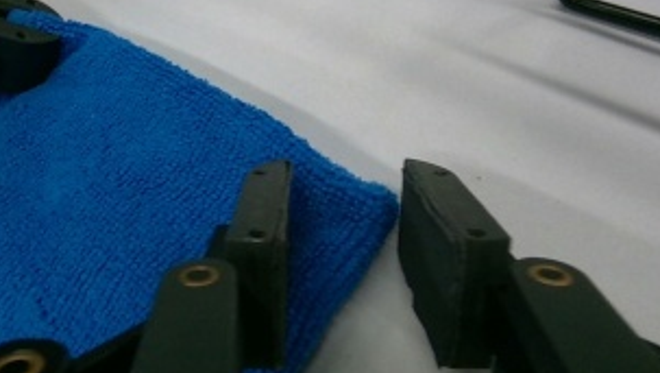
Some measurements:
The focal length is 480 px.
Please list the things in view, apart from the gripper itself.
A blue cloth, a white surface, and partly visible dark objects at the upper left and upper right
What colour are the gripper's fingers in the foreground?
Black
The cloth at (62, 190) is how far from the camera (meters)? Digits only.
0.125
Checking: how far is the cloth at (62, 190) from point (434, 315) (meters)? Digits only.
0.103
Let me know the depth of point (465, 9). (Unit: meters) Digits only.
0.139
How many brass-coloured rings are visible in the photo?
Three
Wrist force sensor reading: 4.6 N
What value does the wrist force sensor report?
4.6 N
